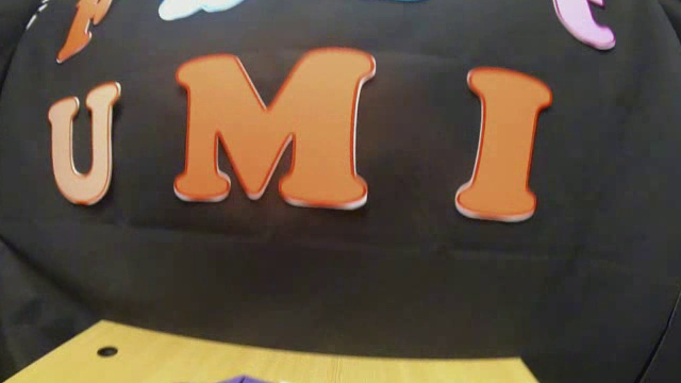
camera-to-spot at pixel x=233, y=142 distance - 22.2 inches
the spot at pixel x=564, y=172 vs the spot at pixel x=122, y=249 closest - the spot at pixel x=564, y=172
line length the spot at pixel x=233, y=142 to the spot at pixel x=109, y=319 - 25.3 inches
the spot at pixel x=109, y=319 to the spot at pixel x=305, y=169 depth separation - 4.9 inches
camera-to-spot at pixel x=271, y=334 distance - 26.3 inches
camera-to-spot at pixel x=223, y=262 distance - 24.8 inches
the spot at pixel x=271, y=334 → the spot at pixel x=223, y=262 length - 8.5 inches
